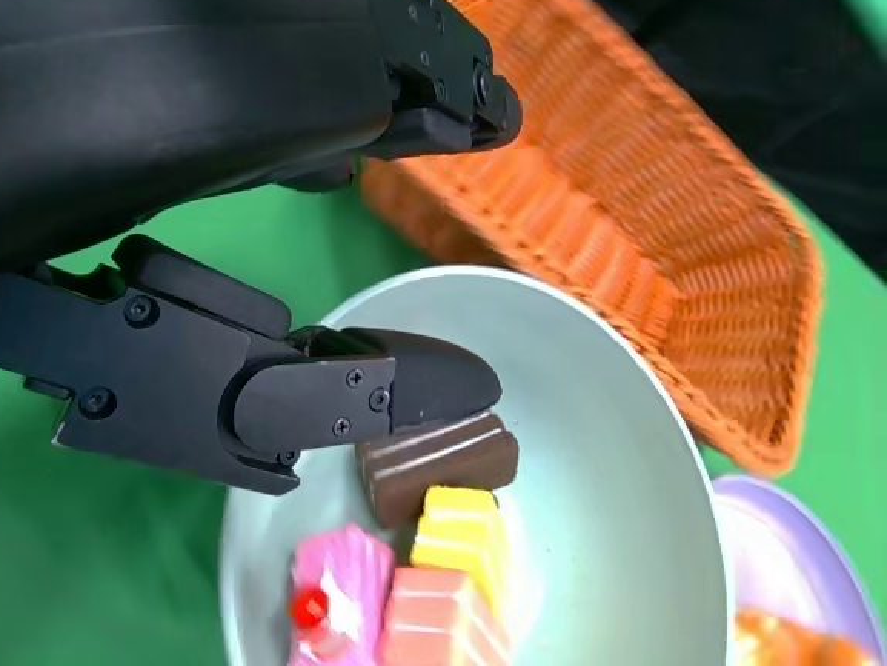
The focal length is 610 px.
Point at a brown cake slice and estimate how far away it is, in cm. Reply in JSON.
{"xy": [434, 468], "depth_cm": 24.9}
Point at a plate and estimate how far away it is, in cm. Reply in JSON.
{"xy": [797, 559], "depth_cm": 37.5}
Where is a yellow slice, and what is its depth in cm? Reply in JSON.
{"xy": [463, 537], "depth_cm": 22.9}
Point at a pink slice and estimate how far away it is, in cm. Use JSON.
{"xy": [434, 622], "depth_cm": 21.0}
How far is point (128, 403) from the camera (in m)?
0.100
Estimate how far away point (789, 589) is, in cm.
36.9
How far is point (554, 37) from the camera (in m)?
0.374
